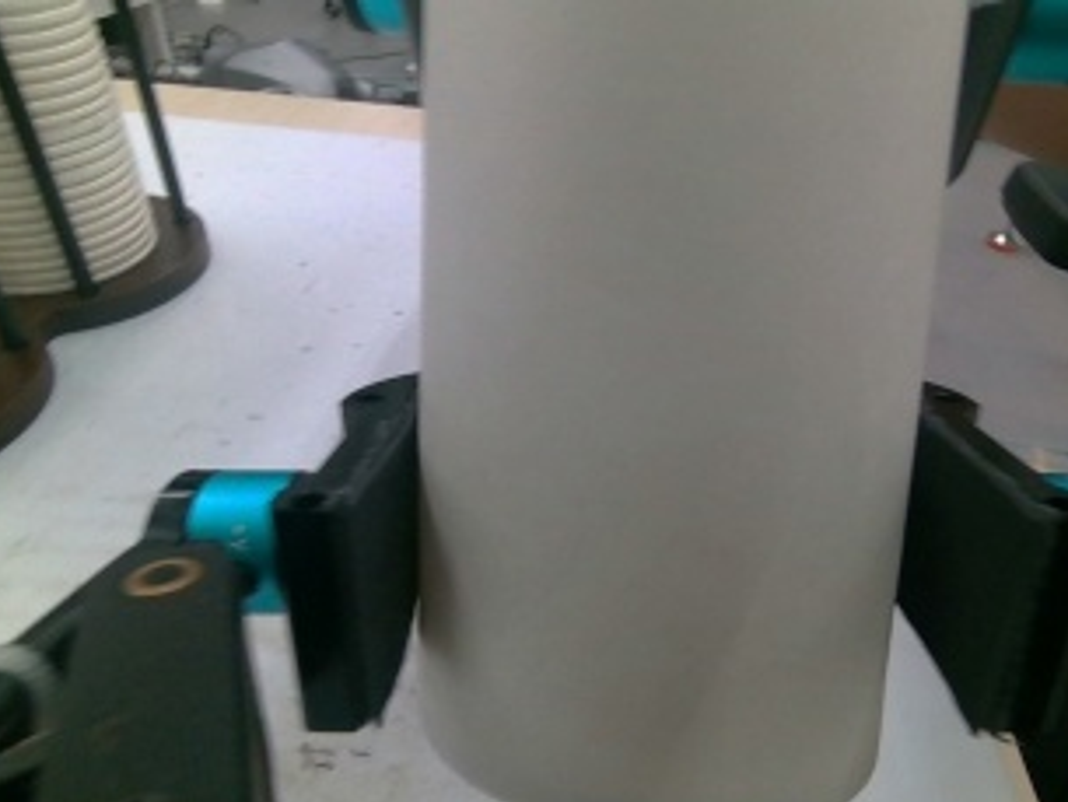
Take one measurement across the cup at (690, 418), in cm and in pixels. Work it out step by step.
True size ≈ 5.3 cm
Opposite edges: (420, 415), (914, 421)
Size in the image = √((914 - 420)² + (421 - 415)²) = 494 px
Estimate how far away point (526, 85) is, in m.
0.07
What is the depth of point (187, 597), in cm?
6.5
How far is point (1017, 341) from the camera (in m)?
1.48
